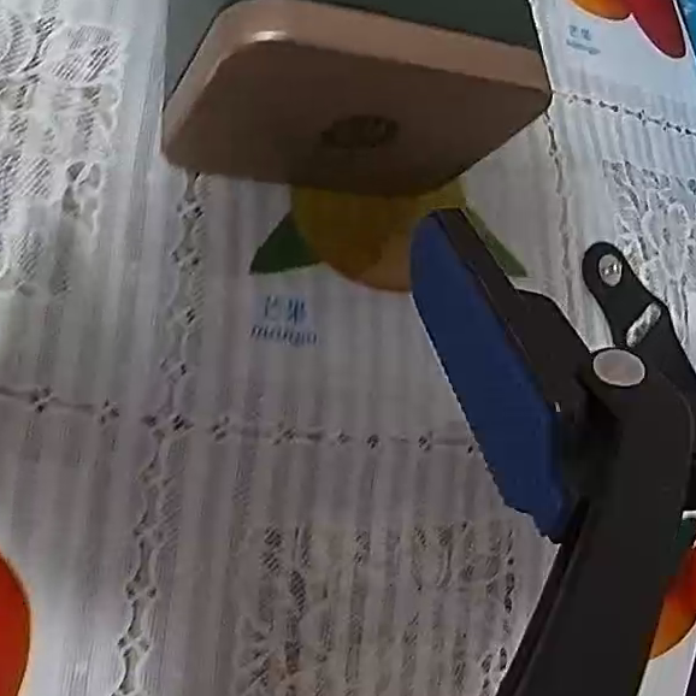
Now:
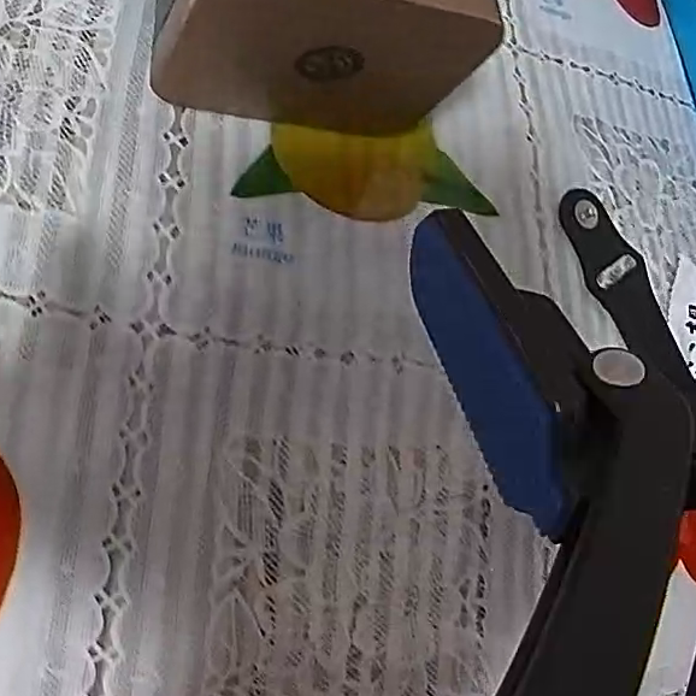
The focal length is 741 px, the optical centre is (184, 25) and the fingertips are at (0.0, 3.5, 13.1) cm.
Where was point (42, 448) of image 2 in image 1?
[51, 547]
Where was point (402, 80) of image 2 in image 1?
[437, 146]
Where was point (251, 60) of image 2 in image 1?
[274, 130]
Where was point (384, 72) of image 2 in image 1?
[418, 139]
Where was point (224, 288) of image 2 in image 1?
[243, 374]
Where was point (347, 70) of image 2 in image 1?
[379, 138]
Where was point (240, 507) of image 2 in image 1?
[261, 599]
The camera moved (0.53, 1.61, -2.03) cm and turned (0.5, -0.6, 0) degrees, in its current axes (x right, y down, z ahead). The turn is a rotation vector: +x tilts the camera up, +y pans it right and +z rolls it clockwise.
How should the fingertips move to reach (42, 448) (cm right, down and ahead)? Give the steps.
Same point in image 1: (51, 547)
Lens distortion: too large to triangulate
Depth ≈ 14.4 cm
Right of the camera ≈ -3.2 cm
Down from the camera ≈ 9.5 cm
Offset = (right, down, depth) − fingertips = (-3.2, 9.5, 14.4) − (0.0, 3.5, 13.1) = (-3.2, 6.0, 1.3) cm
Would closing now pinch that exact spot? no
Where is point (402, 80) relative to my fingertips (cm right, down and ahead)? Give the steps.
Same point in image 1: (437, 146)
Lens distortion: large, but it has little effect on this depth
Corrected for the turn = (437, 146) rotated by (-0.5, 0.6, 0) degrees = (446, 153)
Shift in y = 153 − 80 = 73 px
Pixels from centre = 153 − 25 = 128 px
Depth = (focal length × move down − pixels from centre × move ahead) ÷ shift = (741 × 1.61 − 128 × (-2.03)) ÷ 73 = (1193.01 − (-259.84)) ÷ 73 = 1452.85 ÷ 73 = 19.9 cm
Right of the camera ≈ 6.1 cm
Down from the camera ≈ 1.5 cm
Offset = (right, down, depth) − fingertips = (6.1, 1.5, 19.9) − (0.0, 3.5, 13.1) = (6.1, -2.0, 6.8) cm
Would closing now pinch that exact spot? no
